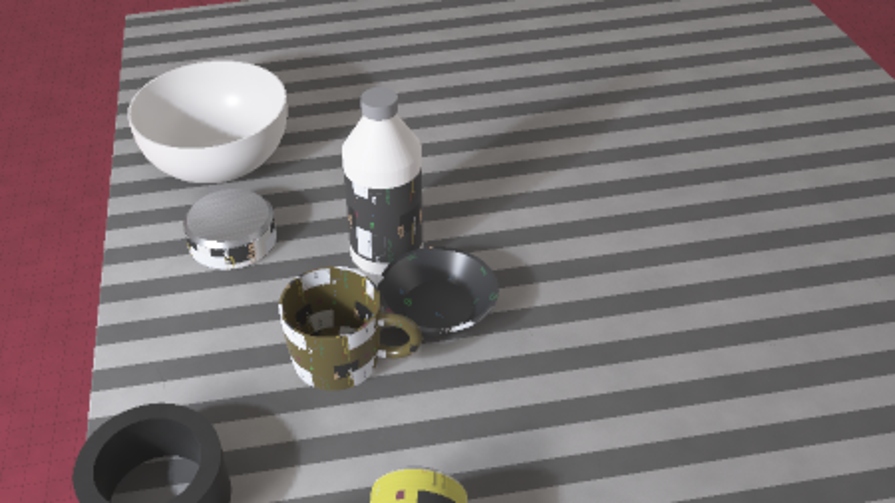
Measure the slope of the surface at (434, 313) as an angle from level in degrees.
0
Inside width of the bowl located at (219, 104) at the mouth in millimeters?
155
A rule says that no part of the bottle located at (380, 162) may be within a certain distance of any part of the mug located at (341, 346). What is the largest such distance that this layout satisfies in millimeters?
64
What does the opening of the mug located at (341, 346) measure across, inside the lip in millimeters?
76
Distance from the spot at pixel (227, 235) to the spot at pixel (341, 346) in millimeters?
194
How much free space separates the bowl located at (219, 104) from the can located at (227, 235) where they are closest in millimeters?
16
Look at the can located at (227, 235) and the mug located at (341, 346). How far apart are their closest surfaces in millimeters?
100
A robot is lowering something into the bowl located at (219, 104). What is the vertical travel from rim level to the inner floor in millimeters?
72
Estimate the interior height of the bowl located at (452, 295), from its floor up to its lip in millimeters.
22
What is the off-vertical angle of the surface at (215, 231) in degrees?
89
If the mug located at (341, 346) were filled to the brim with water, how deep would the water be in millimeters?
65
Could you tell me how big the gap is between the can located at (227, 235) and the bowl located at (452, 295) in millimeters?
121
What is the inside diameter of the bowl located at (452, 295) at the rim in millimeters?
95
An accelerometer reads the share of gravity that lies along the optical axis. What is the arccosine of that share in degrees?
47
